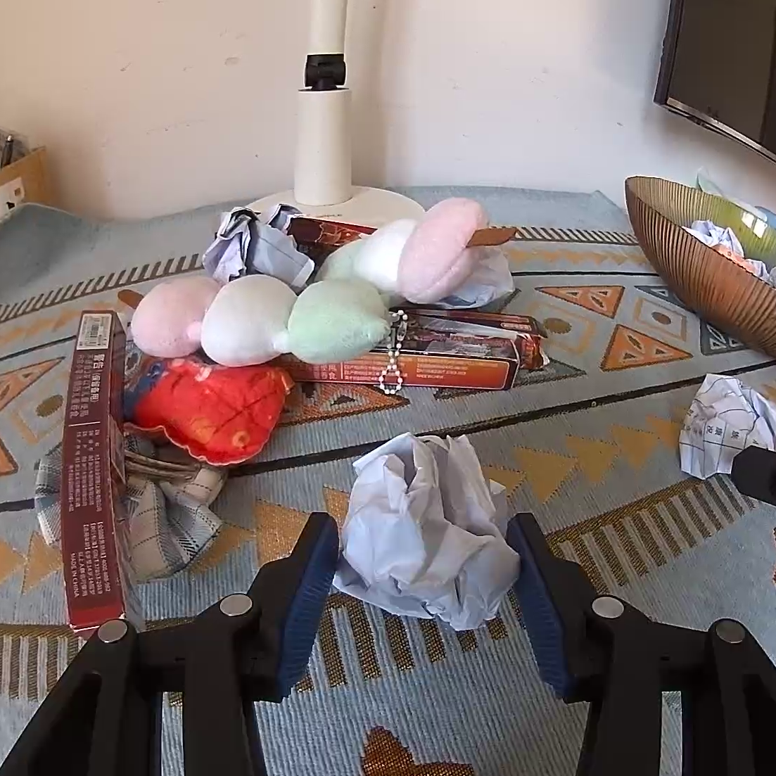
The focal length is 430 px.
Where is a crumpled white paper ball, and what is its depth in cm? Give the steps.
Position in the image: (425, 526)
Edges: (348, 513), (506, 541)
Size in the image = √((506 − 348)² + (541 − 513)²) = 160 px
Actual size ≈ 3.9 cm
Distance from the camera = focal length × actual size / size in the image = 430 × 3.9 / 160 = 10.5 cm
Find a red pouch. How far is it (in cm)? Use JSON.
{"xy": [207, 411], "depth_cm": 15.4}
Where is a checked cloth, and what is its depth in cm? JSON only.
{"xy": [167, 519], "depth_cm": 12.9}
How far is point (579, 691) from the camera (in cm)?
6.1
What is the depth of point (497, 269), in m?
0.20
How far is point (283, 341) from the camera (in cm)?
15.9
